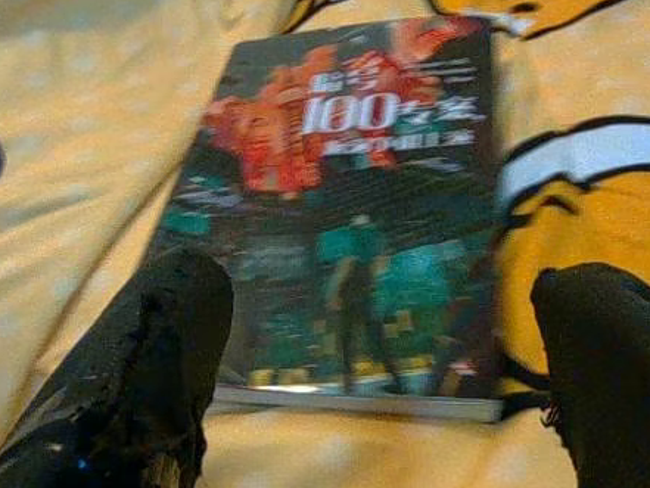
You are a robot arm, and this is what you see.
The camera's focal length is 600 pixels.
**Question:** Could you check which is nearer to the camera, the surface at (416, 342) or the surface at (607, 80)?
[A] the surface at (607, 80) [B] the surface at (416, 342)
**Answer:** [B] the surface at (416, 342)

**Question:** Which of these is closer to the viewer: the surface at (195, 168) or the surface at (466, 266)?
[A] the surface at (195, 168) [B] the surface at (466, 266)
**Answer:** [B] the surface at (466, 266)

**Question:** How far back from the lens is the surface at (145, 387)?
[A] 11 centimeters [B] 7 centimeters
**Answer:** [B] 7 centimeters

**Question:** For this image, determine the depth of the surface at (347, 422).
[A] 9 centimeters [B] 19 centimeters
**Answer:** [B] 19 centimeters

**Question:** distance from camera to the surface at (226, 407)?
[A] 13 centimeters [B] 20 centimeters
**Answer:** [B] 20 centimeters

